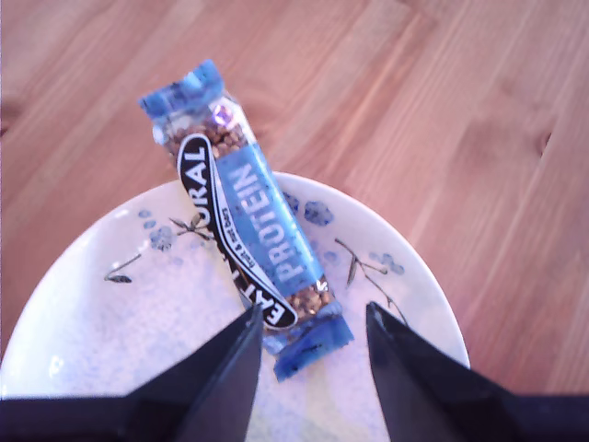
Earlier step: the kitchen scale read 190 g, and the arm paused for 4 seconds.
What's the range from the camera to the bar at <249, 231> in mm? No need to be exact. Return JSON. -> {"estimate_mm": 179}
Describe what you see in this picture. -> A blue-wrapped Eat Natural protein bar lies across the rim of a white plate with a blue floral pattern on a wooden table, with two dark gripper fingers in front.
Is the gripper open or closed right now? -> It's open.
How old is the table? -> Can't tell from the photo.
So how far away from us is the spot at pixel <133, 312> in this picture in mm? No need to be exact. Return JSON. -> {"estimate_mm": 202}
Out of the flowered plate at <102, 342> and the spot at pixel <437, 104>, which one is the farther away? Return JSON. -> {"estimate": "spot at pixel <437, 104>"}
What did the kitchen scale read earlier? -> 190 g
